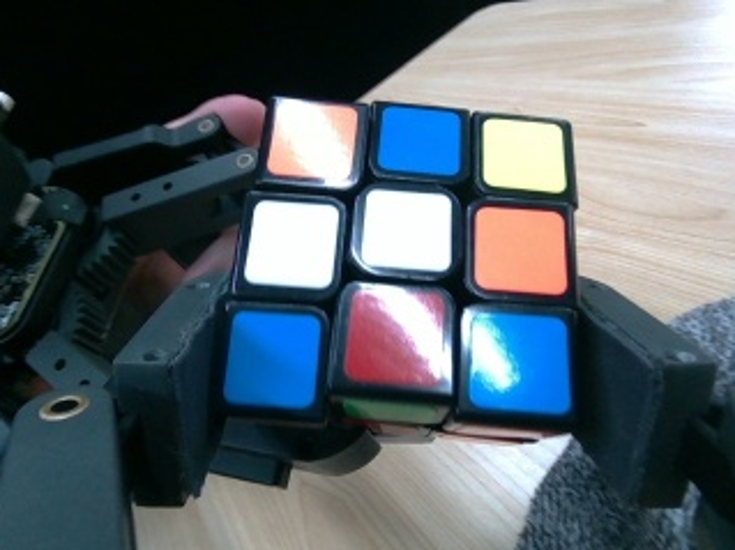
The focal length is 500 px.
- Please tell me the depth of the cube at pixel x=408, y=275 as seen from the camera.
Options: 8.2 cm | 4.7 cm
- 8.2 cm
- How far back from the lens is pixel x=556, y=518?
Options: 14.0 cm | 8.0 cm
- 14.0 cm
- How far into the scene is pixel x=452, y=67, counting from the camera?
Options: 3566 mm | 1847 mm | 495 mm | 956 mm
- 495 mm
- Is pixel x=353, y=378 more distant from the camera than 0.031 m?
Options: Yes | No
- Yes
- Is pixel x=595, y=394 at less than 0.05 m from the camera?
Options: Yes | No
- No
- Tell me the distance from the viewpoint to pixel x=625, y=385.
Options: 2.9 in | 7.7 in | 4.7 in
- 2.9 in
